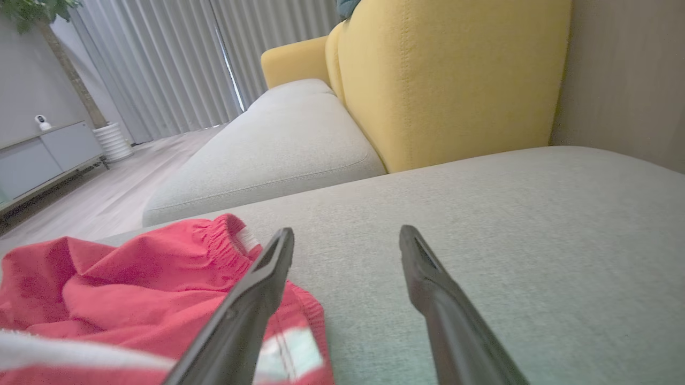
Q: What's the depth to the garment seen at 123,288 in m?
A: 0.183 meters.
Q: Can you tell me which is farther away, the spot at pixel 343,253 or the spot at pixel 118,35?
A: The spot at pixel 118,35.
Q: Okay, the spot at pixel 149,274 versus the spot at pixel 390,132: which one's closer to the camera?
A: The spot at pixel 149,274.
Q: The spot at pixel 268,79: less than 1.9 meters from camera? (Y/N)
A: N.
Q: Would you say the spot at pixel 594,83 sits under 0.21 meters away from the camera? (Y/N)
A: N.
